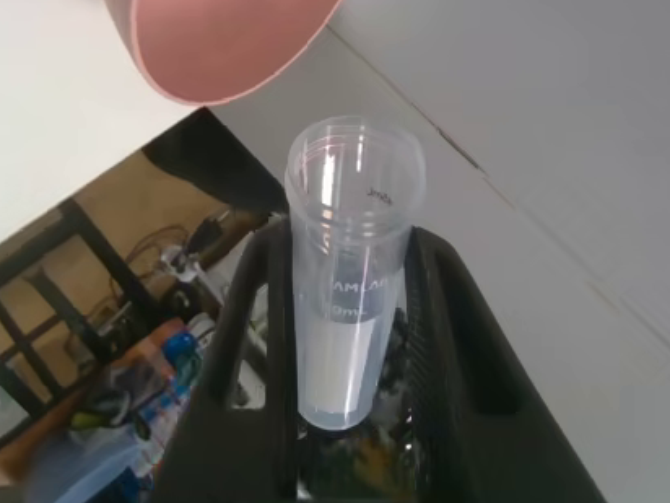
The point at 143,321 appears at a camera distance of 940 mm.
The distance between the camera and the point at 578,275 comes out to 439 mm.
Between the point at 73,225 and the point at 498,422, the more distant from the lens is the point at 73,225.
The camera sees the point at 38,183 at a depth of 352 mm.
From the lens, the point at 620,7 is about 297 mm away.
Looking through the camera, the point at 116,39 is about 312 mm away.
